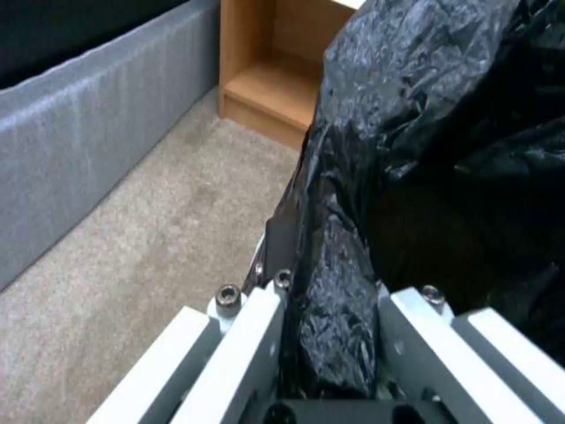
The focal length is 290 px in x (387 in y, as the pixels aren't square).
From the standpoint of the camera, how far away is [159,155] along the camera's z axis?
619 mm

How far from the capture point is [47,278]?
426 millimetres

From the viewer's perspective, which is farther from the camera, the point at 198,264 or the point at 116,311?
the point at 198,264

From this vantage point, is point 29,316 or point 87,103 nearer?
point 29,316

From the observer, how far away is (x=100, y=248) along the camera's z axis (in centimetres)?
47.2

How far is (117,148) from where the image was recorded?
52.0 centimetres

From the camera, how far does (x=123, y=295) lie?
1.431 ft

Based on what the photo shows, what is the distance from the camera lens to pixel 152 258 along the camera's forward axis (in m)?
0.482

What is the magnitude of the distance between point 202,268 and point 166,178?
0.623ft

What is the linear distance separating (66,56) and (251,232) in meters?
0.356

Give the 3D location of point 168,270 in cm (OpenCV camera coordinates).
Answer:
(-18.7, 7.3, 47.4)

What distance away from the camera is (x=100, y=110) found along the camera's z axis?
464mm

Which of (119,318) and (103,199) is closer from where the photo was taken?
(119,318)

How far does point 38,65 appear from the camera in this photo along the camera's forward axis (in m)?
0.394

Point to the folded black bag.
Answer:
(335, 329)

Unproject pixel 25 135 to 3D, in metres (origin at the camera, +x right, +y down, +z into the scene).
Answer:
(-0.333, -0.073, 0.370)

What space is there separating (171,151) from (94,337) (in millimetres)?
333

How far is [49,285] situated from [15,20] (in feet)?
0.883
